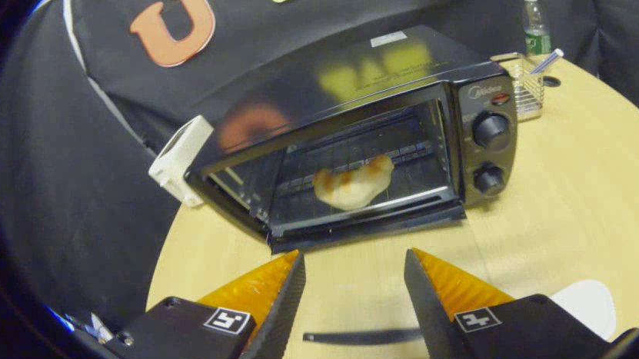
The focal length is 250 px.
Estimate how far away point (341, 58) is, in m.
0.31
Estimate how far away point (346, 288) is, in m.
0.28
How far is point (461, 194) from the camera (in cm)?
25.8
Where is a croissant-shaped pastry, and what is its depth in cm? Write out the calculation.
Position in the image: (351, 180)
Edge pixels: (315, 195), (391, 176)
Span in pixels = √((391 - 315)² + (195 - 176)²) = 78 px
Real span ≈ 10.4 cm
Depth = focal length · real span / span in pixels = 250 · 10.4 / 78 = 33.3 cm
